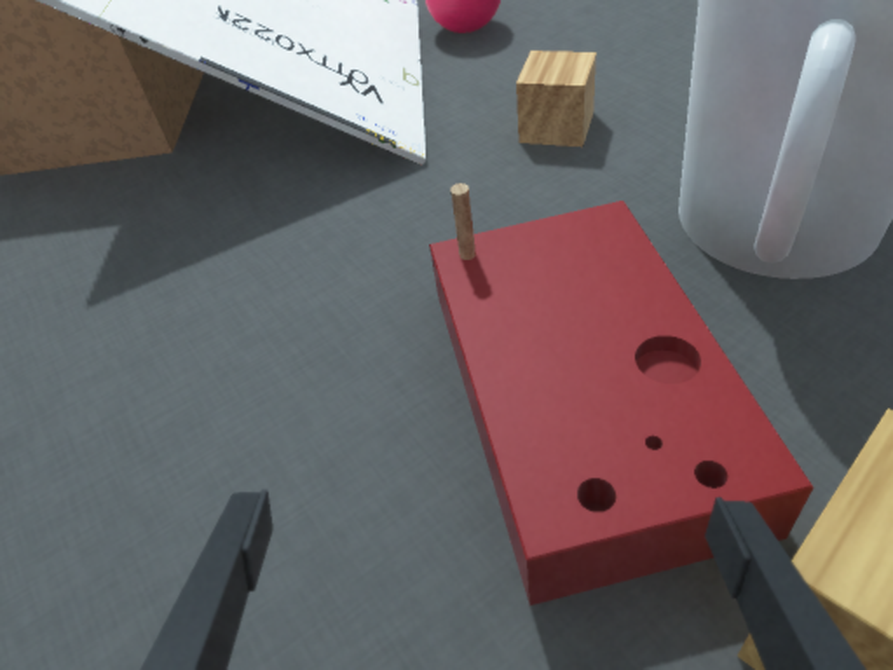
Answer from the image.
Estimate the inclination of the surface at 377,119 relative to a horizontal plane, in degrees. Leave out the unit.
35
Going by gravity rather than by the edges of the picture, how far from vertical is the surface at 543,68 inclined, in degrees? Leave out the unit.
90
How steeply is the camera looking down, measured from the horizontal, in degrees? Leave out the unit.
47
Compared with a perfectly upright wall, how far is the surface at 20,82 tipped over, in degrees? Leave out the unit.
0
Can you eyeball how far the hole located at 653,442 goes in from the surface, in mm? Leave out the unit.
5
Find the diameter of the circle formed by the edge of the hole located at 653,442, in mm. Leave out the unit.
4
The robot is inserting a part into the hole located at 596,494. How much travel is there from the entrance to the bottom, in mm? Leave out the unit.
12
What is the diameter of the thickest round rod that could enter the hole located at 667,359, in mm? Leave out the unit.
17
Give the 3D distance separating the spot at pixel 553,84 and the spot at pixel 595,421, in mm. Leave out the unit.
167
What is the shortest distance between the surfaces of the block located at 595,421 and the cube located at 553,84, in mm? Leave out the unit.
73
